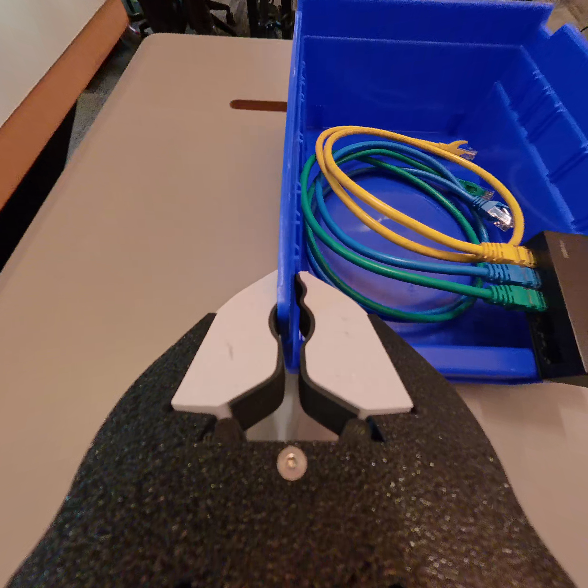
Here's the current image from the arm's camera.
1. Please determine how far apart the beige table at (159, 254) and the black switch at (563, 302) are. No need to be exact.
Around 28 centimetres, point to point.
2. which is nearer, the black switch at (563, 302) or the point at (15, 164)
Looks like the black switch at (563, 302).
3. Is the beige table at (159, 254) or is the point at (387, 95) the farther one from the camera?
I think the point at (387, 95).
